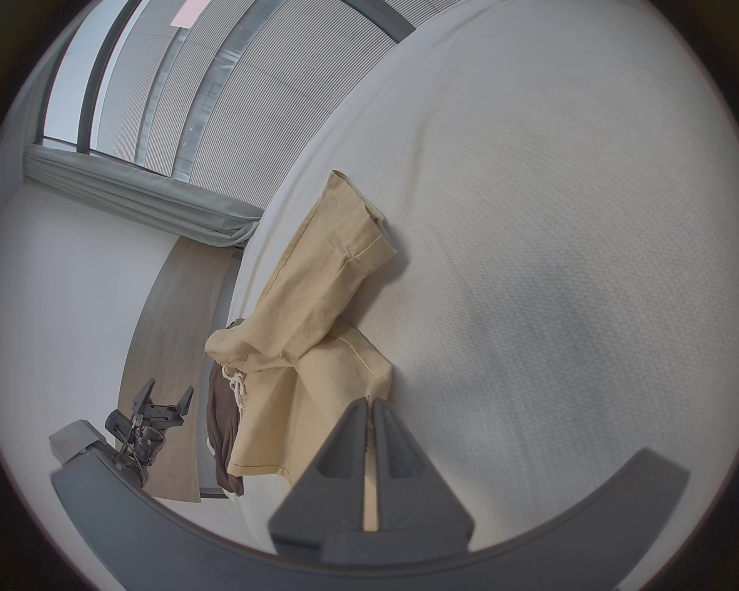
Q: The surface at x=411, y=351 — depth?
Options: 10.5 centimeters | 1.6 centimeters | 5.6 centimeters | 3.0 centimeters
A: 10.5 centimeters
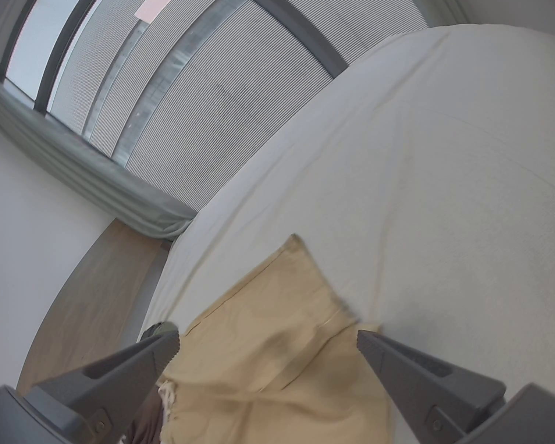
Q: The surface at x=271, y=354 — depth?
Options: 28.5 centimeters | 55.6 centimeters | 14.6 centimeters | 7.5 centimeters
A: 14.6 centimeters
